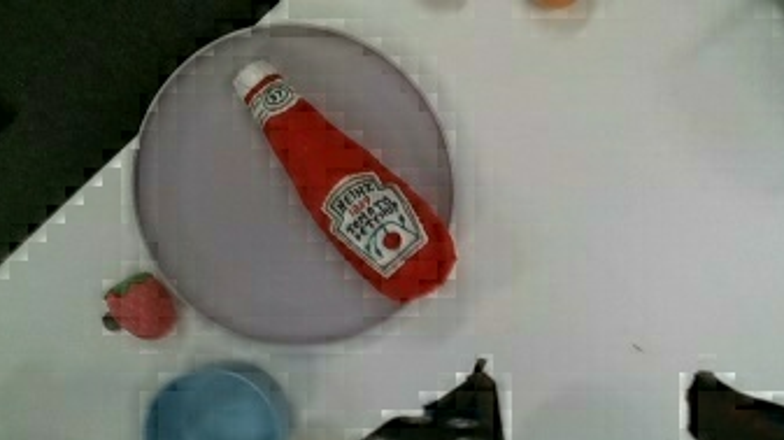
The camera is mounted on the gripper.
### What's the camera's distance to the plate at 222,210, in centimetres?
55 cm

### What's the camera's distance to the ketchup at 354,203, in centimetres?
50 cm

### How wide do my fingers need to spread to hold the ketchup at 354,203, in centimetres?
6 cm

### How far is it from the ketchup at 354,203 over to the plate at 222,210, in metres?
0.12 m

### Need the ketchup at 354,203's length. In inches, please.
9 in

